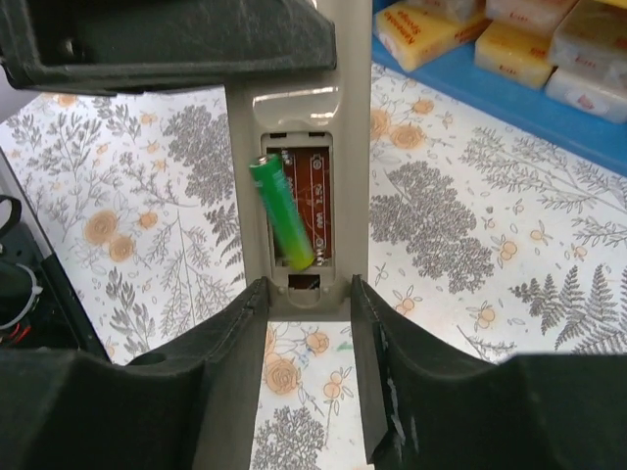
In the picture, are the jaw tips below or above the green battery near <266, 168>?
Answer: Below
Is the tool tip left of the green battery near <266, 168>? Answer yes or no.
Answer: No
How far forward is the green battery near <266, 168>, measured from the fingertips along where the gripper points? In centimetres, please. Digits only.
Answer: 1.7
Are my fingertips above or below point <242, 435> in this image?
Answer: Above
